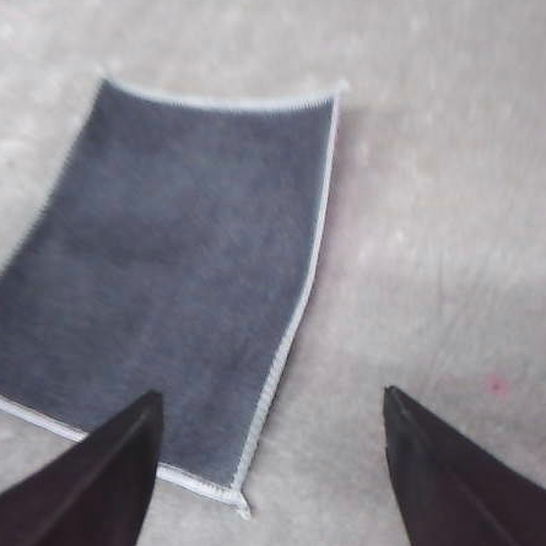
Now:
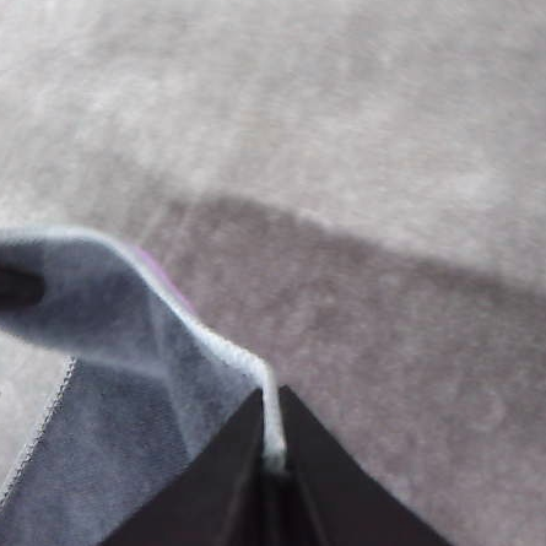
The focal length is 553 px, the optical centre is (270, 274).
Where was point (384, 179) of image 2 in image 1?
[259, 87]
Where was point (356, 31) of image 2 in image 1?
[236, 27]
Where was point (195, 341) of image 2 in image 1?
[170, 113]
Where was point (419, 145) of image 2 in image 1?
[276, 70]
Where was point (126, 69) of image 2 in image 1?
[73, 58]
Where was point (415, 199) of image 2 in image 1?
[276, 93]
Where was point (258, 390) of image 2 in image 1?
on the gripper
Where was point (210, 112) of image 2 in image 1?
[142, 72]
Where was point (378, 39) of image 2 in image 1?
[249, 30]
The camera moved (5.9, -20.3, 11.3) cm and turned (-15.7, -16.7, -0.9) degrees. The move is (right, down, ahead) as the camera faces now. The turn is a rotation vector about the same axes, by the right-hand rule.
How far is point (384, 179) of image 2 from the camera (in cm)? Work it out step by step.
Same point in image 1: (259, 87)
Lens distortion: small
Without the rotation = (259, 87) rotated by (15.7, 16.7, 0.9) degrees = (441, -117)
Disparity in y = -117 - 179 = -296 px
Pixels from centre = -117 - 274 = -391 px
Depth = (focal length · move down - pixels from centre · move ahead) / disparity = (553 · (-20.3) - (-391) · 11.3) / (-296) = (-11225.9 - (-4418.3)) / (-296) = -6807.6 / (-296) = 23.0 cm
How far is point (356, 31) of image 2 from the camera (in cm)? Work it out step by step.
Same point in image 1: (236, 27)
Lens distortion: small
Without the rotation = (236, 27) rotated by (15.7, 16.7, 0.9) degrees = (416, -198)
Disparity in y = -198 - 31 = -229 px
Pixels from centre = -198 - 274 = -472 px
Depth = (focal length · move down - pixels from centre · move ahead) / disparity = (553 · (-20.3) - (-472) · 11.3) / (-229) = (-11225.9 - (-5333.6)) / (-229) = -5892.3 / (-229) = 25.7 cm
